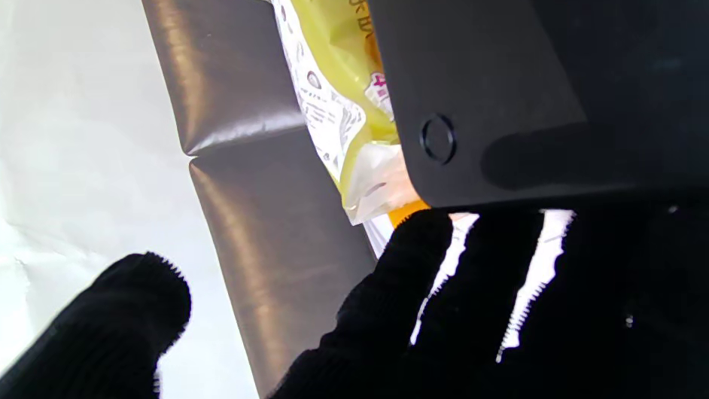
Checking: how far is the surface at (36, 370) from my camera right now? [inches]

The depth of the surface at (36, 370) is 2.4in.

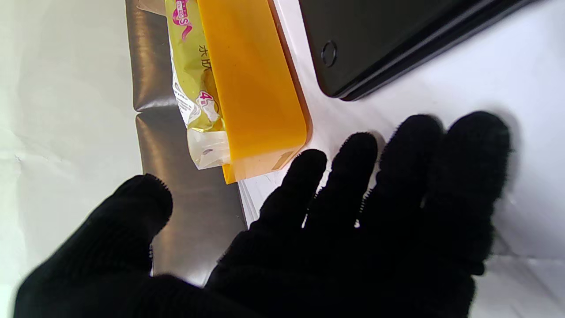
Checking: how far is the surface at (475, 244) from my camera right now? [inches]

The depth of the surface at (475, 244) is 2.4in.

